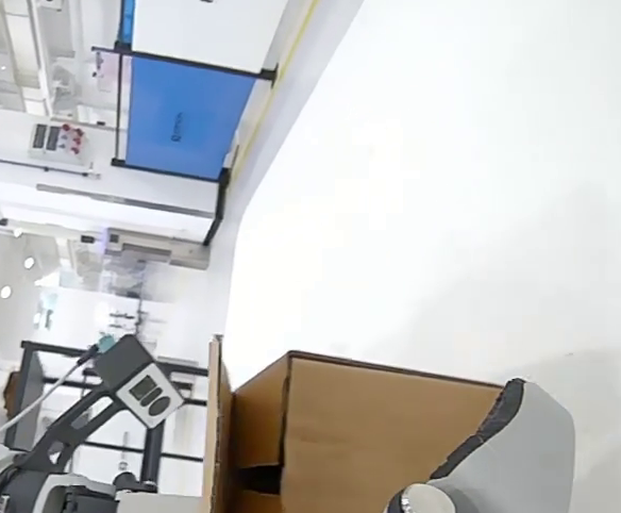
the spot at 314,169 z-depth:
0.45 meters
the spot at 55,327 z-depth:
4.64 meters
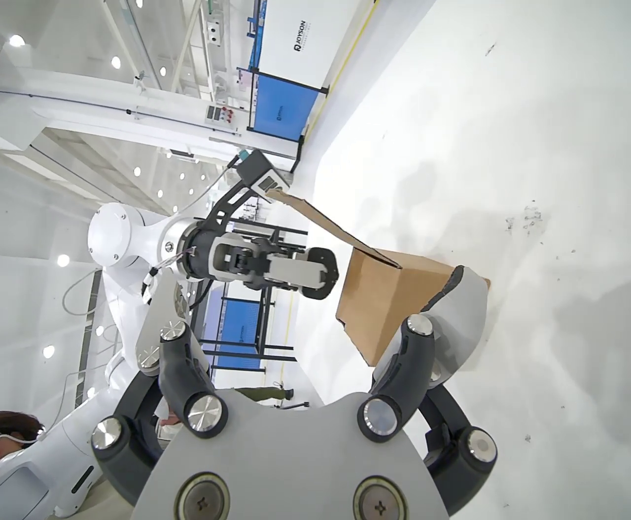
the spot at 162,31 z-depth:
3.57 meters
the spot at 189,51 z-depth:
3.77 meters
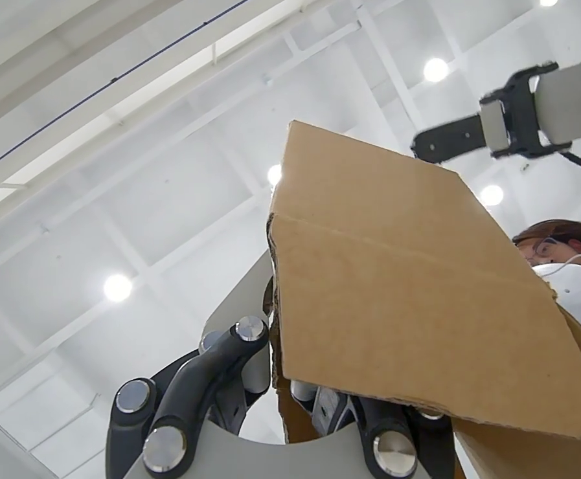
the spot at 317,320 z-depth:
0.07 meters
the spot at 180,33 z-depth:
3.27 meters
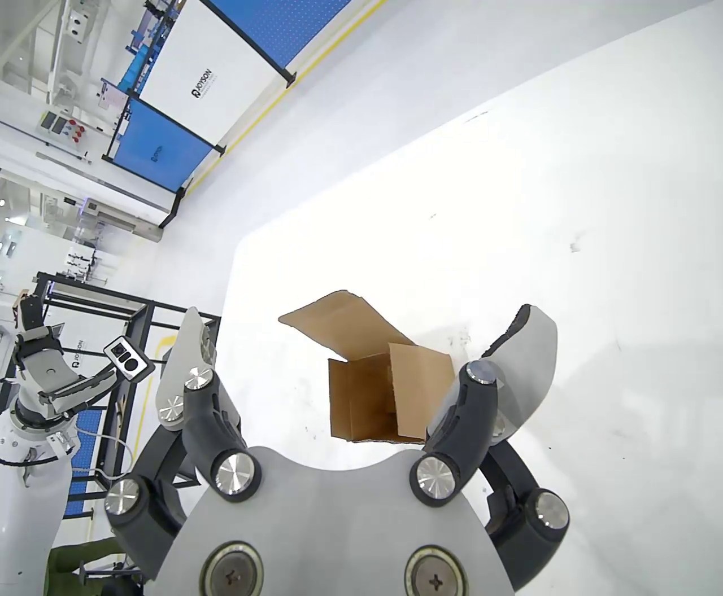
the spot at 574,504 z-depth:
0.19 meters
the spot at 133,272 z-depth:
3.87 meters
